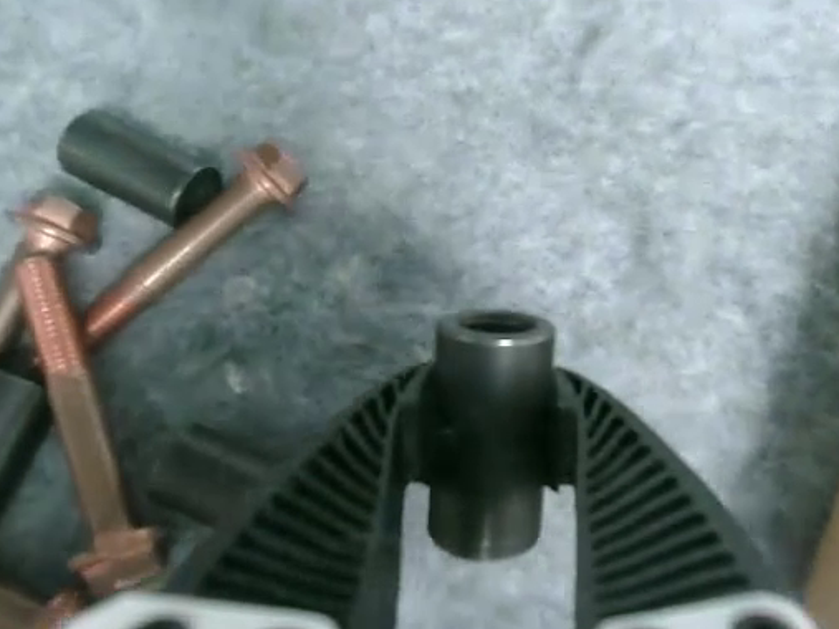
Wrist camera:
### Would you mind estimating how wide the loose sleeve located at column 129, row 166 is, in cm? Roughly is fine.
My estimate is 2 centimetres.

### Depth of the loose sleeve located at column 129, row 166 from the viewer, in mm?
177 millimetres from the camera.

